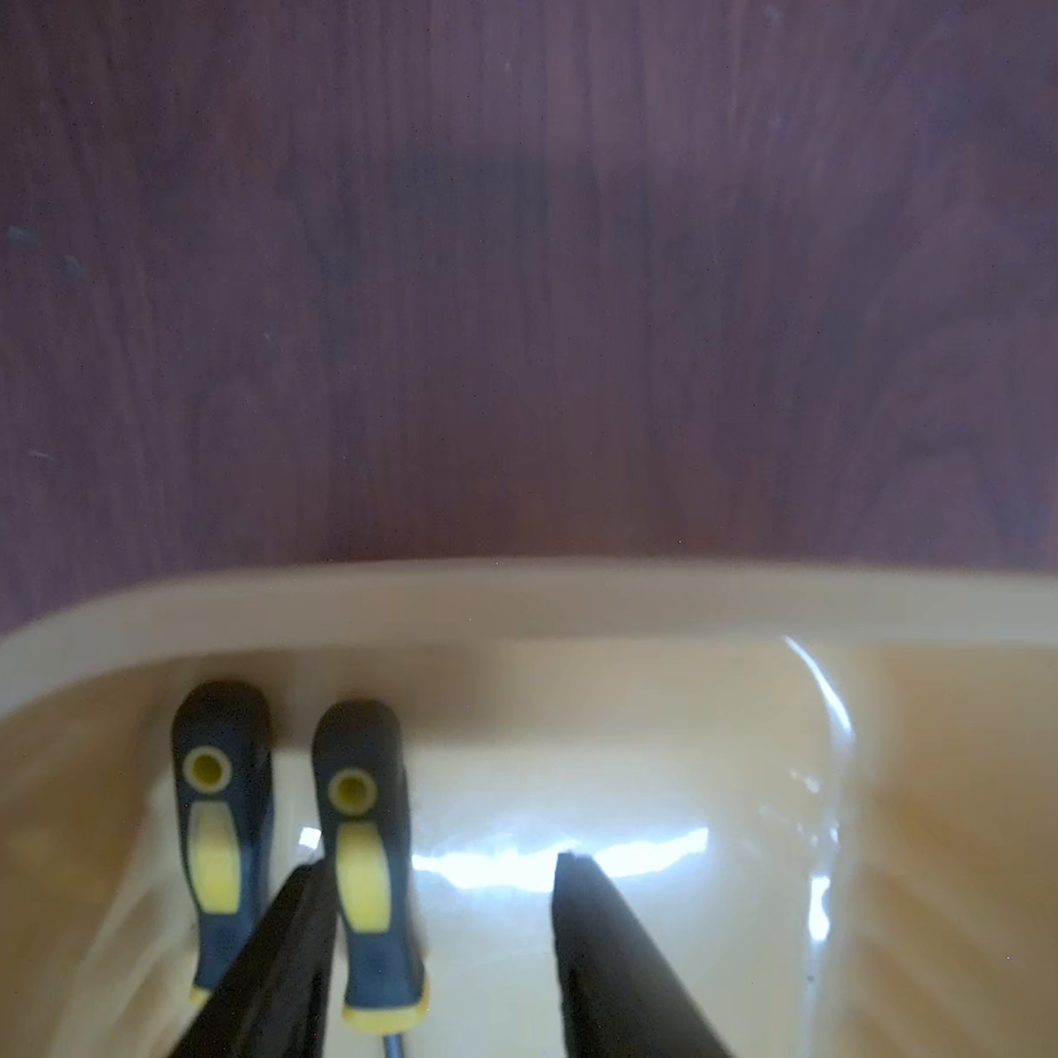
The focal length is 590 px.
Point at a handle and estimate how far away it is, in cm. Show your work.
Location: (224, 773)
Opposite edges: (180, 843), (269, 840)
Apparent size = √((269 - 180)² + (843 - 840)²) = 89 px
True size ≈ 1.6 cm
Depth = focal length × true size / apparent size = 590 × 1.6 / 89 = 10.6 cm
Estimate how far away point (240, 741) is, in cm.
10.7
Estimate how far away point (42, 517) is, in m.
0.115
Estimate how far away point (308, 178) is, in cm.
10.5
